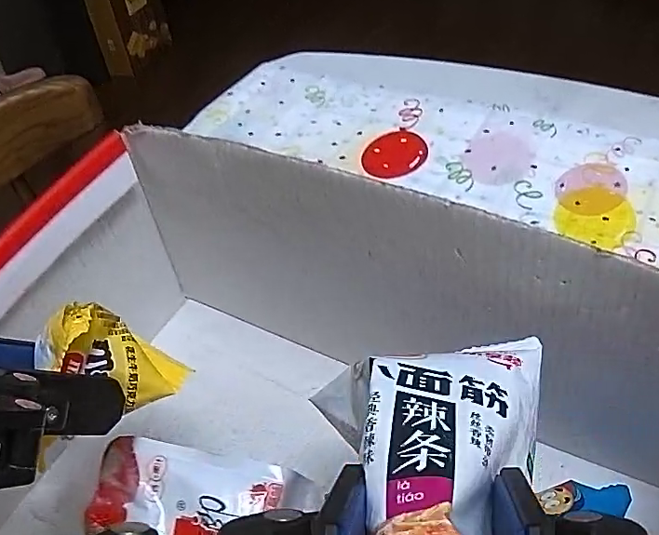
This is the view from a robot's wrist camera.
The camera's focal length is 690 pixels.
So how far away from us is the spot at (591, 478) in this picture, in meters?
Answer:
0.251
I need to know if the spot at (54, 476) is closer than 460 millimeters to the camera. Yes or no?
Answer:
yes
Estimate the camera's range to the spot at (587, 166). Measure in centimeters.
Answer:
38.4
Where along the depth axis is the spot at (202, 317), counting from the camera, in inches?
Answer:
13.7
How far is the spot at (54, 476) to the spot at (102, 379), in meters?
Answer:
0.132
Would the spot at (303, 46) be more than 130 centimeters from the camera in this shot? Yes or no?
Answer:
yes
